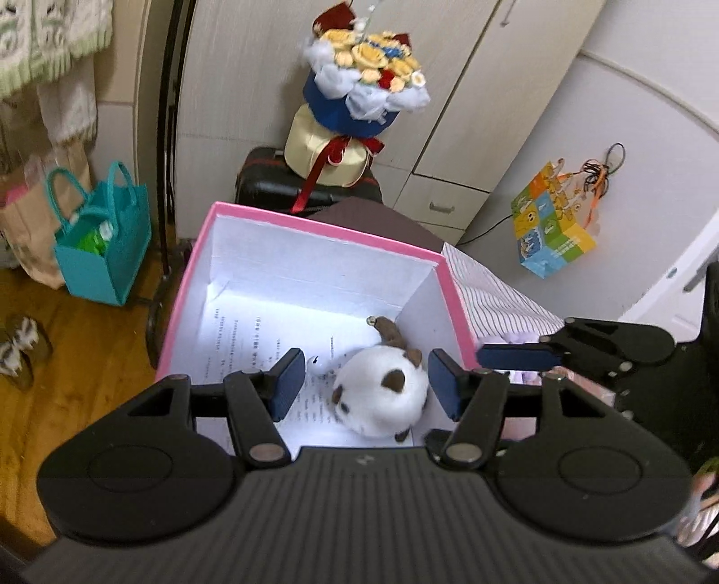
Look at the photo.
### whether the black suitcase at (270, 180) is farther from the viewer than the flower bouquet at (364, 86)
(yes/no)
yes

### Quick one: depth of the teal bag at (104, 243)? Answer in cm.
Maybe 64.9 cm.

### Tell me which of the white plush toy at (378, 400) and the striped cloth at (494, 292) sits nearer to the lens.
The white plush toy is nearer the lens.

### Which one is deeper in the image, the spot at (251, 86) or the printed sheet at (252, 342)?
The spot at (251, 86) lies farther out.

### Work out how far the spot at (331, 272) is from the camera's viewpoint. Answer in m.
Its depth is about 0.299 m.

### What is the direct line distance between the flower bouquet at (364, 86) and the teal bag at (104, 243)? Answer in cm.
Around 70.6 cm.

